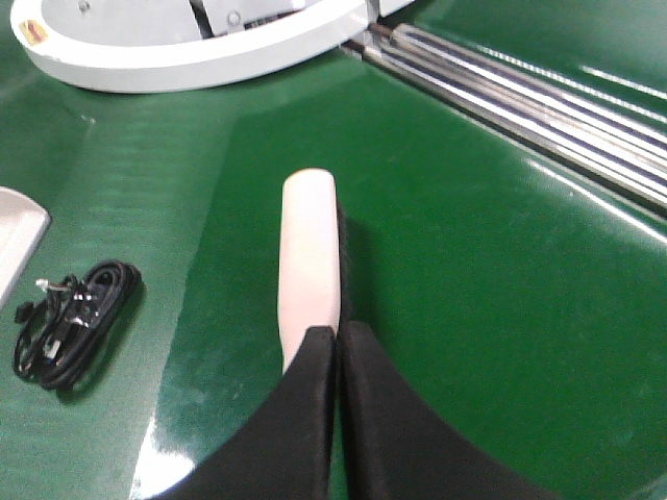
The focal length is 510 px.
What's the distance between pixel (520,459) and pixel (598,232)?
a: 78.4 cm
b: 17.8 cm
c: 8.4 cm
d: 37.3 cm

b

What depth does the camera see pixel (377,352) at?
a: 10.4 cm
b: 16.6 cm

a

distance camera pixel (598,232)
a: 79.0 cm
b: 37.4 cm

b

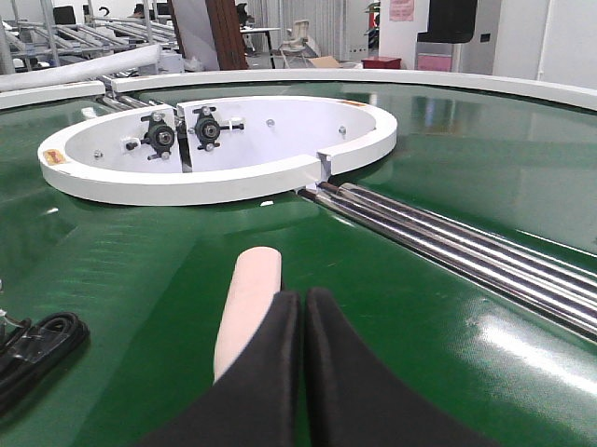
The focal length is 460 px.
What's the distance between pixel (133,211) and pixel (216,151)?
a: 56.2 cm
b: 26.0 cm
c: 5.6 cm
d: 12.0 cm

a

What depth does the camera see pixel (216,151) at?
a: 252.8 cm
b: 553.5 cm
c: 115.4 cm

c

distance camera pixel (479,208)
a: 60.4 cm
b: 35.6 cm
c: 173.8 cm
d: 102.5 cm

a

